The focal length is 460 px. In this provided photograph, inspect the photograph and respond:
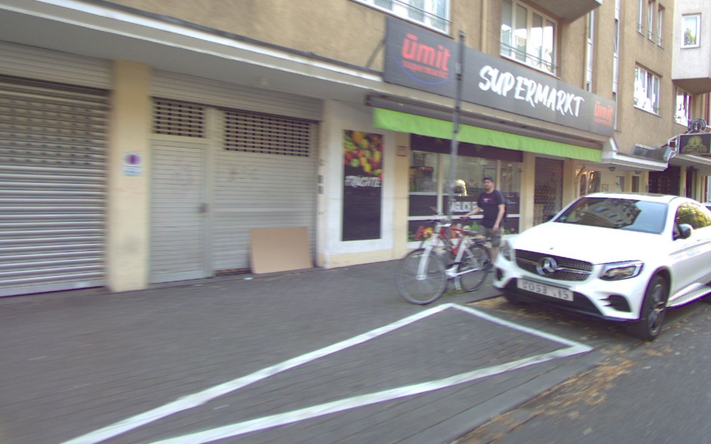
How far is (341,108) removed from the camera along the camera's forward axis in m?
8.33

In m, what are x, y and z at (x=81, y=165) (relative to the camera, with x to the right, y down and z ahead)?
(-3.67, -0.73, 6.27)

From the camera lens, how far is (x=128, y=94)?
6170 millimetres

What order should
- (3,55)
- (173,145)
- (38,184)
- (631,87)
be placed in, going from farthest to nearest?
(631,87)
(173,145)
(38,184)
(3,55)

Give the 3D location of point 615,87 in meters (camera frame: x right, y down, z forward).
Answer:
(9.40, -4.68, 15.85)

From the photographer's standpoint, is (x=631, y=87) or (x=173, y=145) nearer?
(x=173, y=145)

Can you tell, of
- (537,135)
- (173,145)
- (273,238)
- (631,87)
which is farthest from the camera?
(631,87)

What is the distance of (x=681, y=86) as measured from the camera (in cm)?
2026

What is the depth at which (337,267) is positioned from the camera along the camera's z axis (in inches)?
328

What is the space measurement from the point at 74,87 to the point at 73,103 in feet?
0.68

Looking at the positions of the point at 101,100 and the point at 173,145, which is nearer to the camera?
the point at 101,100

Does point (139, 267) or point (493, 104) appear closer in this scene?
point (139, 267)

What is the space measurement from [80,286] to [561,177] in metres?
13.2

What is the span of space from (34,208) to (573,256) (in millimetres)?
6633

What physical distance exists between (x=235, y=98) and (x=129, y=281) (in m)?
3.01

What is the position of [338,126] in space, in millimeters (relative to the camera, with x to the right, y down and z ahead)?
(-307, -1698, 8304)

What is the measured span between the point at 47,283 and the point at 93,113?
2.22m

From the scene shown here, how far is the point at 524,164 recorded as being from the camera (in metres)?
12.4

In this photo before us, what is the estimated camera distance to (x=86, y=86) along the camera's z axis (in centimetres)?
620

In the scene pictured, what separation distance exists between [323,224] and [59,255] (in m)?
3.99

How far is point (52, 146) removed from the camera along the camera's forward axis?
19.9 feet

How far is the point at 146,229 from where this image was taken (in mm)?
6765

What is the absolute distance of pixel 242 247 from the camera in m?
7.76
